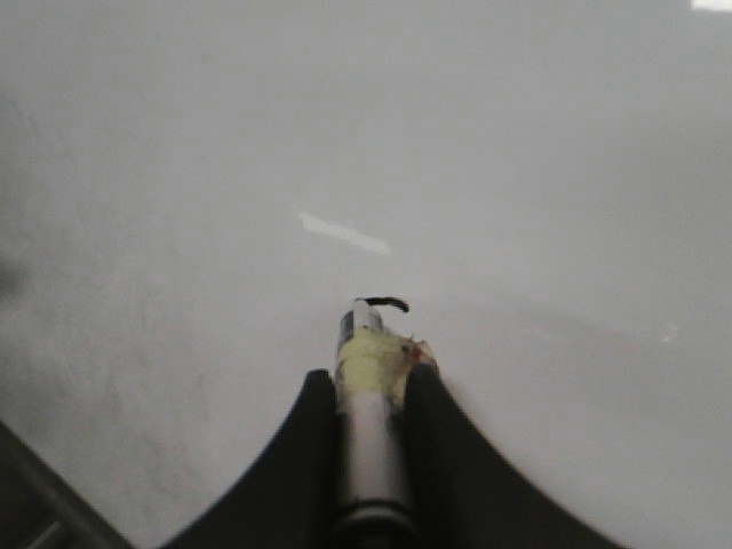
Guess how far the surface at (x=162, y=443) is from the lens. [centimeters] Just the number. 26
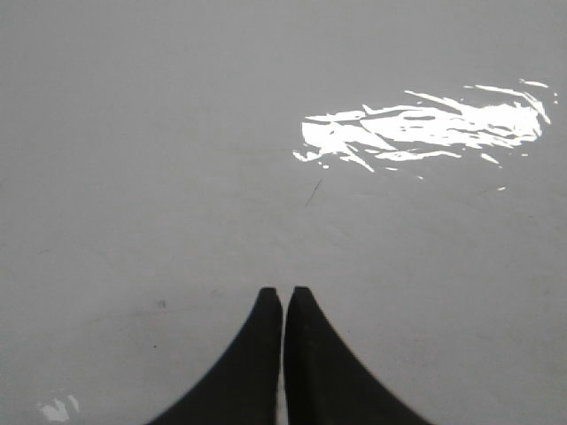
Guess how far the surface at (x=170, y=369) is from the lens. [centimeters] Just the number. 19
